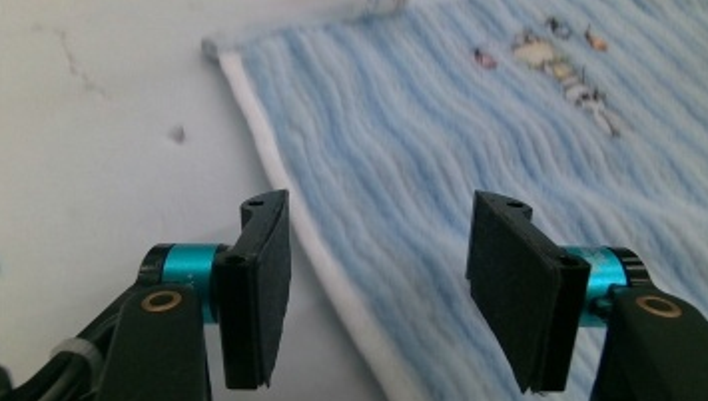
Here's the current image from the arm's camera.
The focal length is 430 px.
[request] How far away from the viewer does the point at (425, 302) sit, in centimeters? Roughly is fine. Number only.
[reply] 12
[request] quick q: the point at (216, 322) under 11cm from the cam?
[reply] Yes
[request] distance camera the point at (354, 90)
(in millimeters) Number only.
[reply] 160
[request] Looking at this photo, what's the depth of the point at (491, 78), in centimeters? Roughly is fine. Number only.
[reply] 18
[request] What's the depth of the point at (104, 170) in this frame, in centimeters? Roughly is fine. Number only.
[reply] 13
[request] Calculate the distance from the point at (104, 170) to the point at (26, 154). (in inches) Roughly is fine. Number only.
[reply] 1
